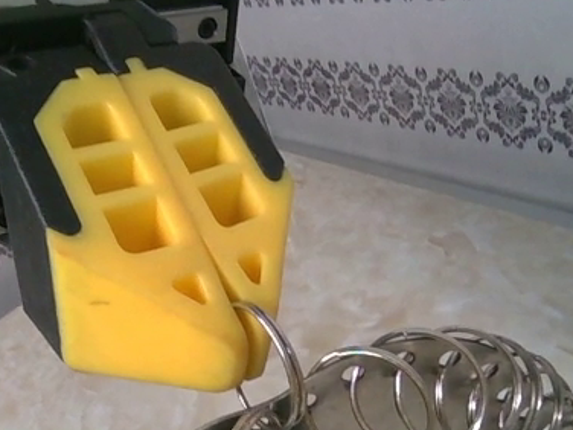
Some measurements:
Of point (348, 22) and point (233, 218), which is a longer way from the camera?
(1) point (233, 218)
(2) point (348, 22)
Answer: 2
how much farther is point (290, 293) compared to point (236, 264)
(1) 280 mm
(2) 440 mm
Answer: 2
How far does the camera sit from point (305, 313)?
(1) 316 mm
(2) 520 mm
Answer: 2
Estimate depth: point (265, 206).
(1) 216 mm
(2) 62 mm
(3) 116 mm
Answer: 3
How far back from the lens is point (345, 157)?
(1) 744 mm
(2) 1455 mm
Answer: 1
